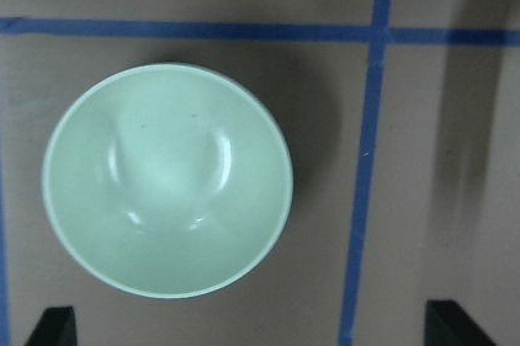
gripper aim correction toward the green bowl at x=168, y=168	36mm to the left and 2mm up
axial distance tip to the green bowl	196mm
